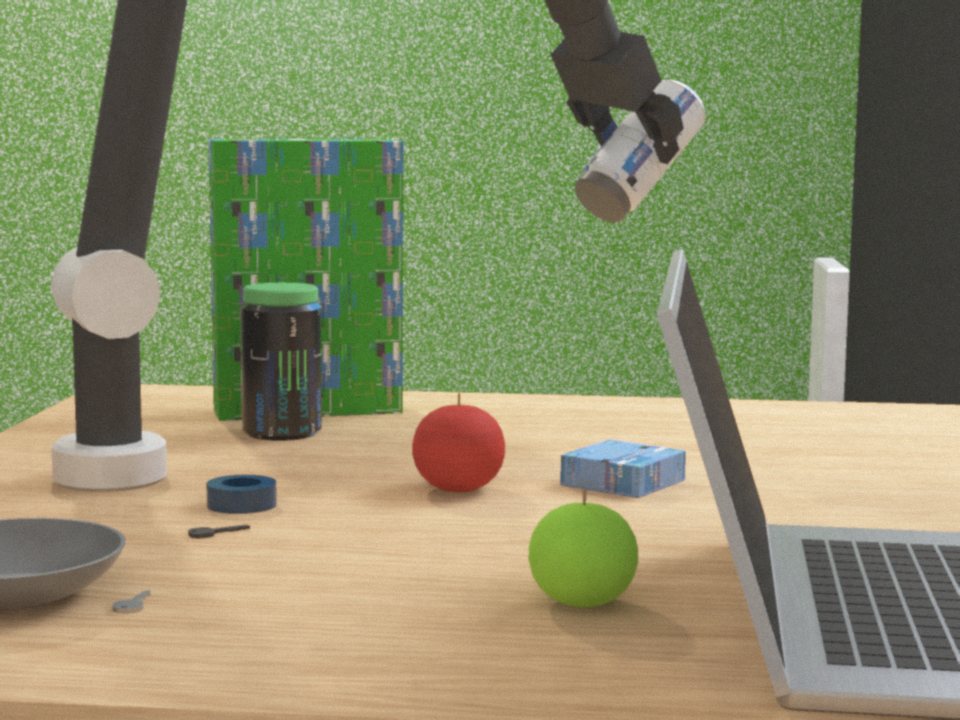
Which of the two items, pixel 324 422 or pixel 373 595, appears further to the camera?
pixel 324 422

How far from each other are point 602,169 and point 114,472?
536 millimetres

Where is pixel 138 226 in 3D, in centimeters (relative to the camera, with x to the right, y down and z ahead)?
(-28.2, -11.0, 132.8)

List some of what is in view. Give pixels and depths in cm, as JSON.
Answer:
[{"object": "box", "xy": [318, 241], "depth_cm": 162.6}, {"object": "key", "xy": [213, 531], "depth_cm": 119.6}]

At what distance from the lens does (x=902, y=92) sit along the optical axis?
15.723ft

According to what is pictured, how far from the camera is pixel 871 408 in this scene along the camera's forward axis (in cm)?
172.8

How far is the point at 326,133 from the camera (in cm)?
438.8

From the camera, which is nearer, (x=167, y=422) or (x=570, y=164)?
(x=167, y=422)

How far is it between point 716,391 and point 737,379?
13.181ft

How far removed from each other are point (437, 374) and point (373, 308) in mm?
2967

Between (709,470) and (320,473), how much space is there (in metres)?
0.616

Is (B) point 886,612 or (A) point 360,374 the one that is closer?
(B) point 886,612

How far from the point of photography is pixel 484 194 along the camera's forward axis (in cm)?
458.8

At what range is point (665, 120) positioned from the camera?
4.860 feet

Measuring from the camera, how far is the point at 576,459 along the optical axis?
1354 millimetres

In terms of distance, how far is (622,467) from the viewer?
4.358 ft

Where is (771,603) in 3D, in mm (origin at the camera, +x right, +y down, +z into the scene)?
(167, 140, 923)

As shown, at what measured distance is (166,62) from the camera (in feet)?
4.328
